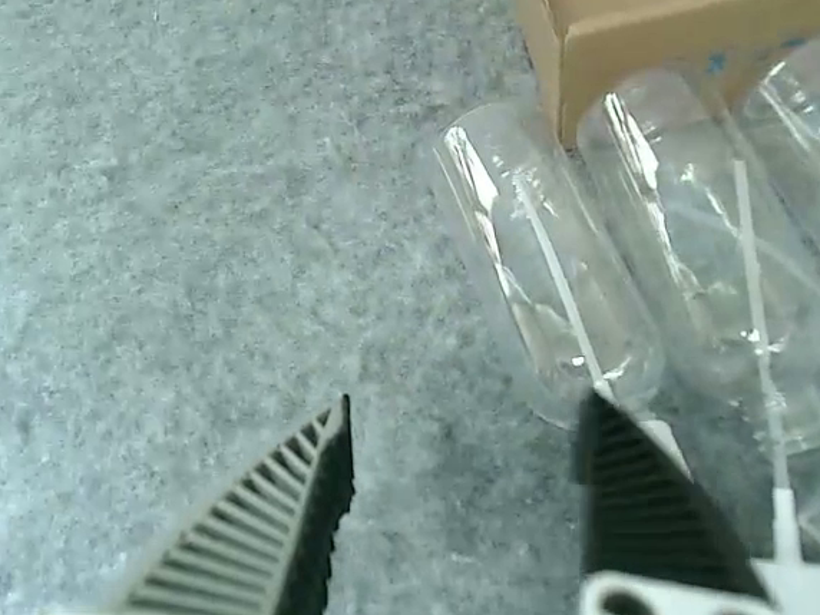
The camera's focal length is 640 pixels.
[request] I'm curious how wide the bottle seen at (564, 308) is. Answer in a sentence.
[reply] My estimate is 4.2 centimetres.
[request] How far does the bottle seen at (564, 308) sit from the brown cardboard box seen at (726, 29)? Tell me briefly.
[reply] Roughly 9.8 centimetres in a straight line.
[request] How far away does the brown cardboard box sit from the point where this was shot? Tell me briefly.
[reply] Depth: 19.6 centimetres.
